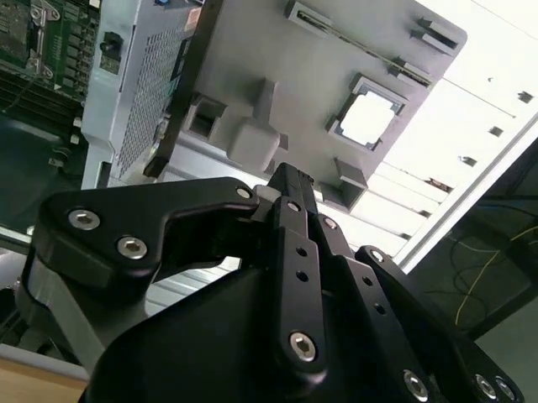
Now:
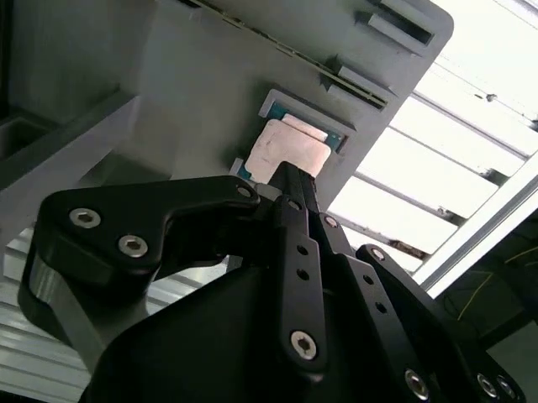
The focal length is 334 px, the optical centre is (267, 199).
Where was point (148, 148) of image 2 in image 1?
[277, 116]
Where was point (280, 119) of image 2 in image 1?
[364, 95]
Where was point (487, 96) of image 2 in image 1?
[489, 78]
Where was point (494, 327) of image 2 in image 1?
[502, 303]
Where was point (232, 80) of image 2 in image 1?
[336, 72]
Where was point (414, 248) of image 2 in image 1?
[442, 184]
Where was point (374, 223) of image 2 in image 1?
[414, 167]
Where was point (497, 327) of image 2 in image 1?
[504, 303]
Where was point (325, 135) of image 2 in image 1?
[391, 104]
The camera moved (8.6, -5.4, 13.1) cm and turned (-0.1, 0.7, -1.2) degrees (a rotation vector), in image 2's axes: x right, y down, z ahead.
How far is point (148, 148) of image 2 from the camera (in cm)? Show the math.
Match in image 1: (277, 116)
Lens distortion: small
Corrected for the turn = (277, 116) rotated by (0.1, -0.7, 1.2) degrees = (275, 116)
Shift in x = 275 - 148 = 127 px
Pixels from centre = 275 - 267 = 8 px
Depth = (focal length × move right - pixels from centre × move ahead) / shift = (334 × 8.6 - 8 × 13.1) / 127 = (2872.4 - 104.8) / 127 = 2767.6 / 127 = 21.8 cm
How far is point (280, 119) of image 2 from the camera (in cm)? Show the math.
Match in image 1: (364, 95)
Lens distortion: small
Corrected for the turn = (364, 95) rotated by (0.1, -0.7, 1.2) degrees = (362, 97)
Shift in x = 362 - 280 = 82 px
Pixels from centre = 362 - 267 = 95 px
Depth = (focal length × move right - pixels from centre × move ahead) / shift = (334 × 8.6 - 95 × 13.1) / 82 = (2872.4 - 1244.5) / 82 = 1627.9 / 82 = 19.9 cm
